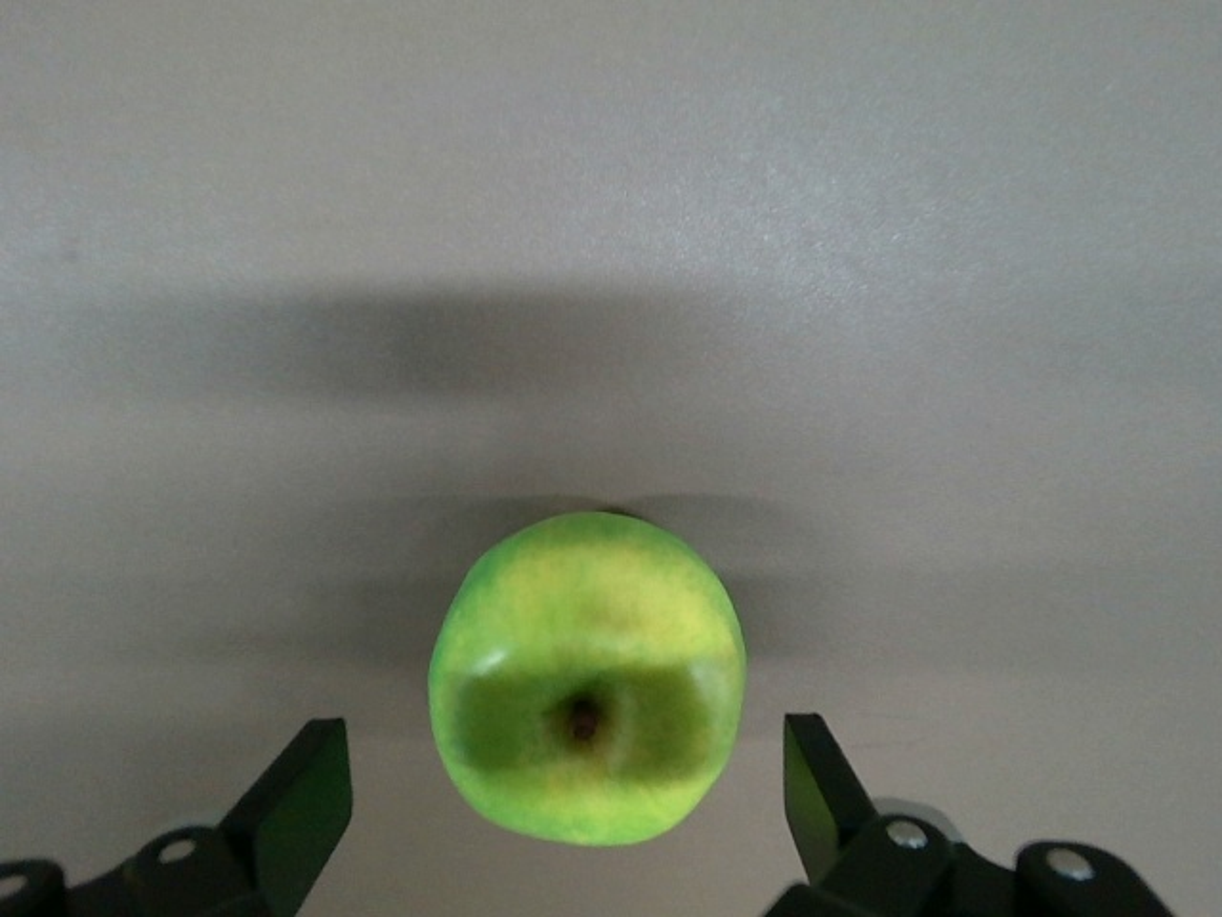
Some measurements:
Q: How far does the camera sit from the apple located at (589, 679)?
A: 6.3 inches.
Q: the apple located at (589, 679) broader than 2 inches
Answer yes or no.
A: Yes.
